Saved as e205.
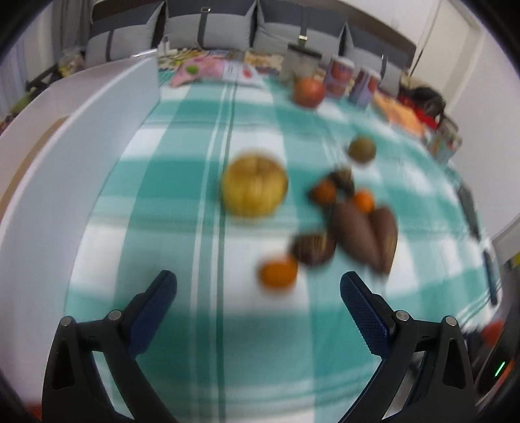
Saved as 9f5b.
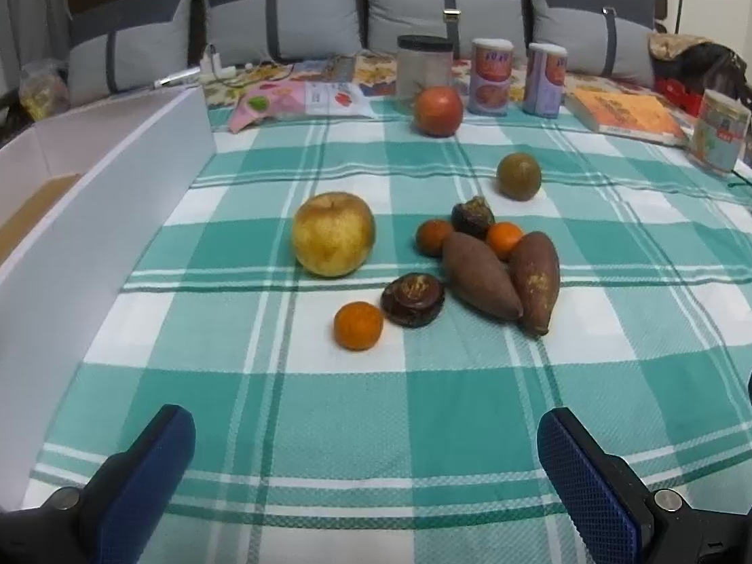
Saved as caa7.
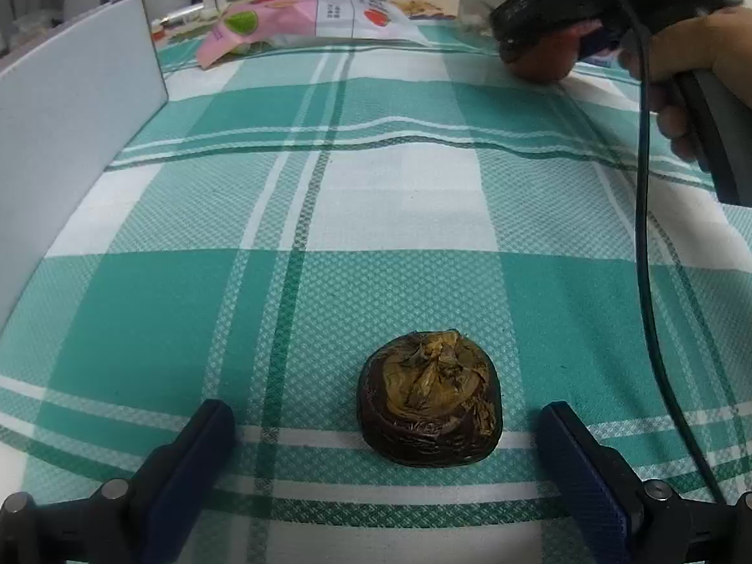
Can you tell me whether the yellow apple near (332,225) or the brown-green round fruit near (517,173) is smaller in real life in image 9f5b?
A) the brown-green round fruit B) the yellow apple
A)
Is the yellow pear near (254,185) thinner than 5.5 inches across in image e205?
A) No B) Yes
B)
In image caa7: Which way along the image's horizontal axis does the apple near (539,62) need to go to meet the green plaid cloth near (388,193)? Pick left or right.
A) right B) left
B)
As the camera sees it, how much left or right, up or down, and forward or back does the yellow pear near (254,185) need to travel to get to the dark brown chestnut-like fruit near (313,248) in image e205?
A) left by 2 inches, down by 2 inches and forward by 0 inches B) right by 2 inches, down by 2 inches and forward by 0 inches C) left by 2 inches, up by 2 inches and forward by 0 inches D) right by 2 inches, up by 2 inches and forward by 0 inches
B)
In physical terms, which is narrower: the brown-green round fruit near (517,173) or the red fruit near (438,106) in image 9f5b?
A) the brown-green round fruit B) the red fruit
A)
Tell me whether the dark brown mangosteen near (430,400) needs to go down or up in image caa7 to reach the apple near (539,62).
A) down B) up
B)
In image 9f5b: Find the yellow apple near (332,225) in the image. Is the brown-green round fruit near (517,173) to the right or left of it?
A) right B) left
A)
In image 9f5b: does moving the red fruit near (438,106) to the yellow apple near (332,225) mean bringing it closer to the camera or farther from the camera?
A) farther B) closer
B)
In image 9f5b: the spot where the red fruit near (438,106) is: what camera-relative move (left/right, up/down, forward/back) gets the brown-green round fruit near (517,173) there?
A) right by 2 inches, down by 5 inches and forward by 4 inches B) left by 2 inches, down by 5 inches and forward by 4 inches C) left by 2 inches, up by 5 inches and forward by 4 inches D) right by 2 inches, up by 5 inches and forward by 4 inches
C)
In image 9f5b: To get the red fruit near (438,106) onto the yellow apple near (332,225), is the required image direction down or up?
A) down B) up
A)
